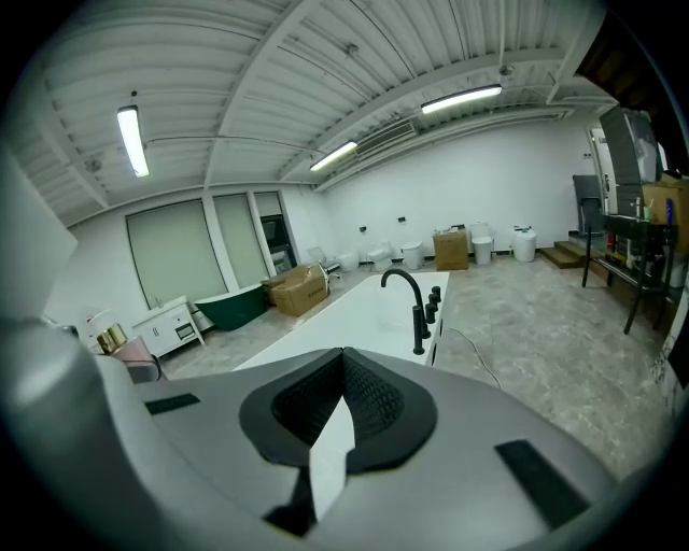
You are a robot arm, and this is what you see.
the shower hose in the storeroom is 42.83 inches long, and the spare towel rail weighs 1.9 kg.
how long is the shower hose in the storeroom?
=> the shower hose is 42.83 inches long.
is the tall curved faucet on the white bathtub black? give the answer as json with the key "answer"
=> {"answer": "yes"}
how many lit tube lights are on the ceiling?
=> three lights
Next: depth of pixel [294, 234] minus depth of pixel [436, 157].
=> Behind pixel [436, 157], at a greater camera distance, sits pixel [294, 234], by 4.5 ft.
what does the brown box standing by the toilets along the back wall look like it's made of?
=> cardboard
what is distance between pixel [294, 234] and the tub at pixel [356, 324]
=> The distance of pixel [294, 234] from the tub at pixel [356, 324] is about 11.6 ft.
How far is pixel [384, 280] from pixel [317, 141]?
=> The estimated distance from pixel [317, 141] to pixel [384, 280] is 10.4 ft.
